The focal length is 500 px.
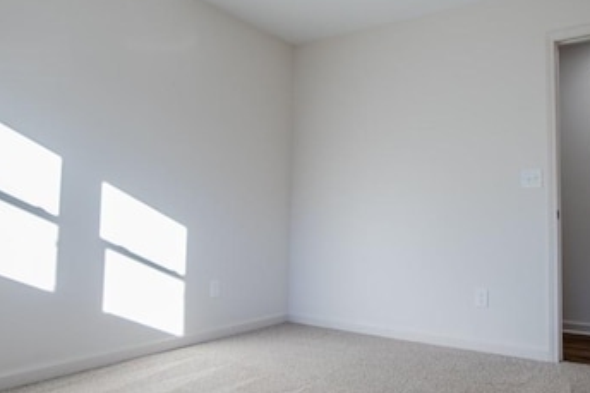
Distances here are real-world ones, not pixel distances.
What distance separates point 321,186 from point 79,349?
2.15m

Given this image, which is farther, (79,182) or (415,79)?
(415,79)

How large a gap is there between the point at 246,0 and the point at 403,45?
1.21 metres

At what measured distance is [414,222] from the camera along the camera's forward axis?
11.9ft

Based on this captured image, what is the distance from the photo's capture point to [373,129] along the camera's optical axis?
3.88 meters

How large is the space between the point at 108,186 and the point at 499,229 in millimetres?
2458

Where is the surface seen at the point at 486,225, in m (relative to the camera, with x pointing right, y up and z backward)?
(1.28, -0.19, -3.30)

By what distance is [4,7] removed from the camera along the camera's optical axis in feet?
8.19

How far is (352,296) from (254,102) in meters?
1.71

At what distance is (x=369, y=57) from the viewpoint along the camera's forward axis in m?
3.93

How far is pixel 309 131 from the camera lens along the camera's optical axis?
425cm

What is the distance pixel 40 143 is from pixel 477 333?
9.39 ft

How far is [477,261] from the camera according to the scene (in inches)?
131

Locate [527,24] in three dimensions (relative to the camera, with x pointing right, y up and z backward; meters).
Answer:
(1.53, 1.12, -3.22)

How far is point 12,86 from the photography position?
8.27 feet

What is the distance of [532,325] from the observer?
10.1 ft

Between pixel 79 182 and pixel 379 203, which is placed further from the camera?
pixel 379 203

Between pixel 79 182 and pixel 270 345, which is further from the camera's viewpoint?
pixel 270 345

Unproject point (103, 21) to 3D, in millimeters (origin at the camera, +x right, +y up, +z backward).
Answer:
(-1101, 1012, -2940)

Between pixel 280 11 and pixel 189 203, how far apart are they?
156 centimetres

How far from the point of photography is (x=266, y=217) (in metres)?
4.08
